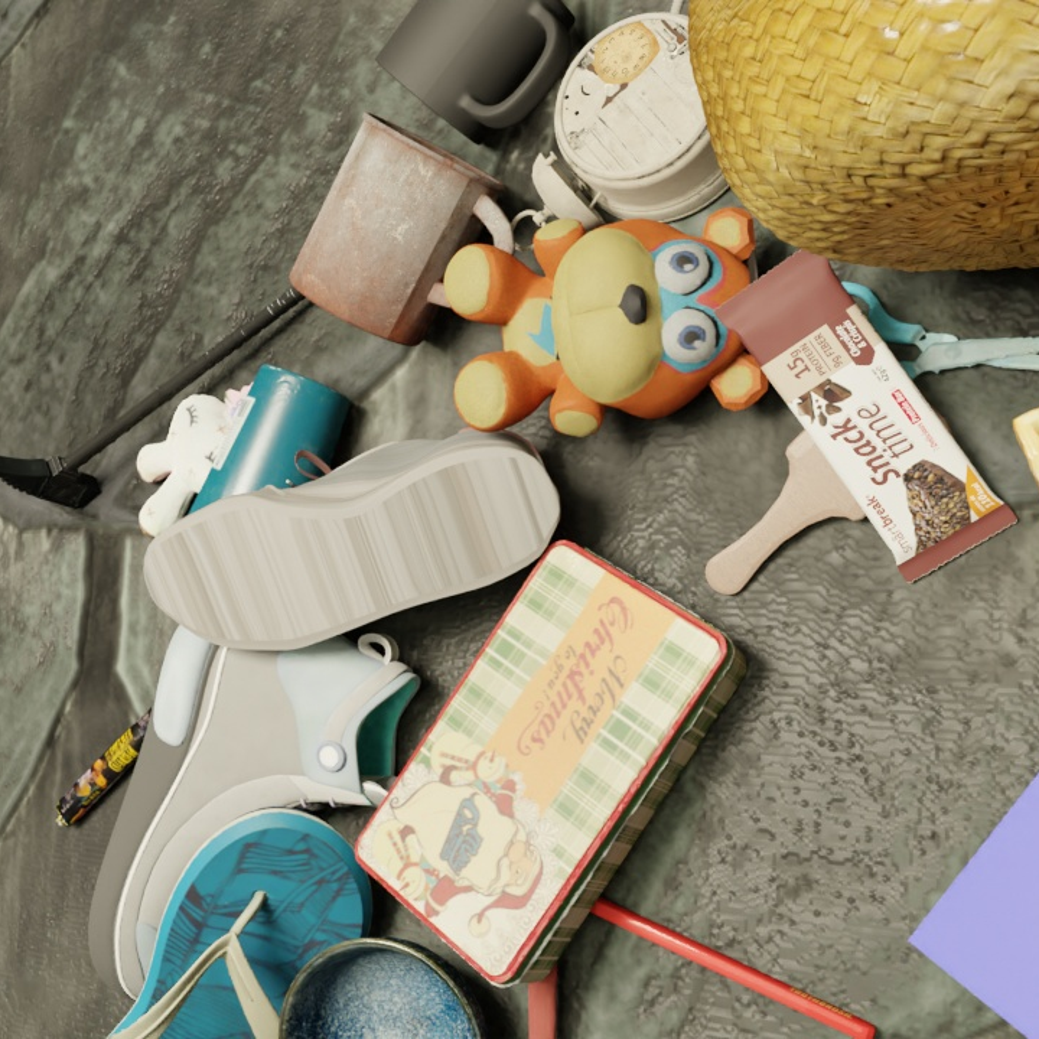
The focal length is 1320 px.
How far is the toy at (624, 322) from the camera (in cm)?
67.6
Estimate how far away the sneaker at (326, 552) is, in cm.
74.1
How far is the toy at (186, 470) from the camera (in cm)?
86.1
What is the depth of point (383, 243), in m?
0.703
